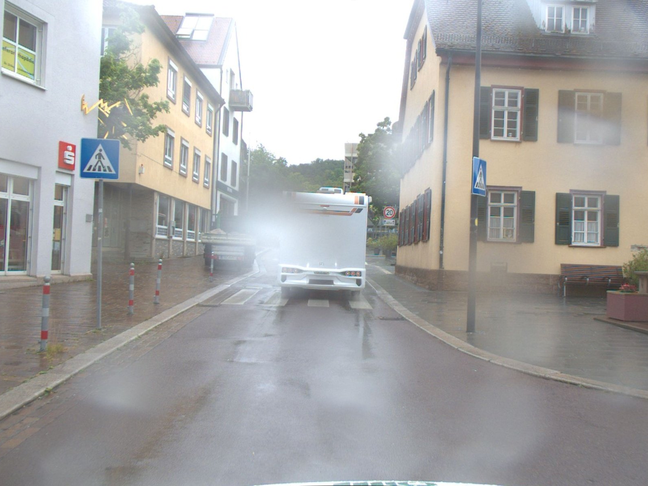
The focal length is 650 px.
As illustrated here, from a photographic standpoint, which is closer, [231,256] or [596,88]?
[596,88]

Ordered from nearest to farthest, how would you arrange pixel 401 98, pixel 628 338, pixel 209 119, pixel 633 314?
1. pixel 628 338
2. pixel 633 314
3. pixel 401 98
4. pixel 209 119

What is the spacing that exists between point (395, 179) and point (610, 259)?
17168 mm

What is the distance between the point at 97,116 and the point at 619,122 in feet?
51.9

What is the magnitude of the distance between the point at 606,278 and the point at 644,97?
5.62 meters

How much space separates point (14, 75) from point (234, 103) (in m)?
32.7

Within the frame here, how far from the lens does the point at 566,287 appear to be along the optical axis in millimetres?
19578

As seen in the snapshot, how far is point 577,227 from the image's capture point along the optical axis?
2034cm

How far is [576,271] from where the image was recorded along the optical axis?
65.6 feet

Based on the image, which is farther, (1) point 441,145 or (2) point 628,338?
(1) point 441,145

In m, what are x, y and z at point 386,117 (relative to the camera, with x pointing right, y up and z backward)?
(3.66, 6.97, -37.95)

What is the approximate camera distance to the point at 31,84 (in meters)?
16.6

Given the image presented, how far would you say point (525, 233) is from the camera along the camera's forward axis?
20187 millimetres

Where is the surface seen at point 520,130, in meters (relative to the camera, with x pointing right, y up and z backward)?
(6.20, 3.38, -20.36)

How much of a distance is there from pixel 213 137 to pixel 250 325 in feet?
111

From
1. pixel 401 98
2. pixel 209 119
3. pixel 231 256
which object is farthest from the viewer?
pixel 209 119

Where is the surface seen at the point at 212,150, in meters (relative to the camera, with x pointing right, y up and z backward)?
(-7.43, 5.90, -44.08)

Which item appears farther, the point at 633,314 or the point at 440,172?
the point at 440,172

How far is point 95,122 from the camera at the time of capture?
18.9 meters

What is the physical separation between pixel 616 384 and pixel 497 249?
1352cm

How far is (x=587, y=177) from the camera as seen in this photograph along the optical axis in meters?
20.2

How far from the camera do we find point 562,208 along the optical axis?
66.3 feet

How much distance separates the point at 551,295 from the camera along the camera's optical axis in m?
19.9
